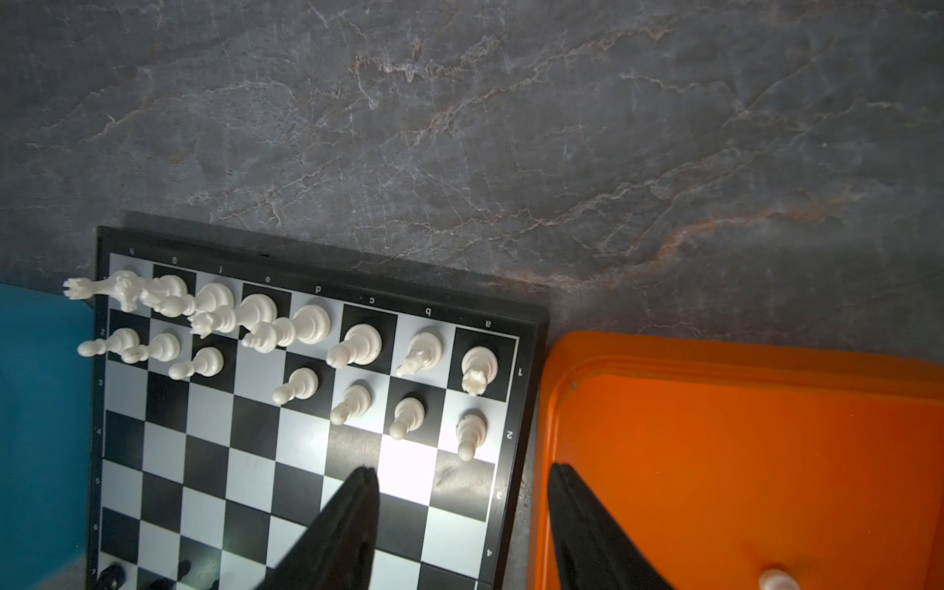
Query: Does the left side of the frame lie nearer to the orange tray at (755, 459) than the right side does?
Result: No
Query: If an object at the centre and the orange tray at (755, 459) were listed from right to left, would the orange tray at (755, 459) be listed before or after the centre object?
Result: Before
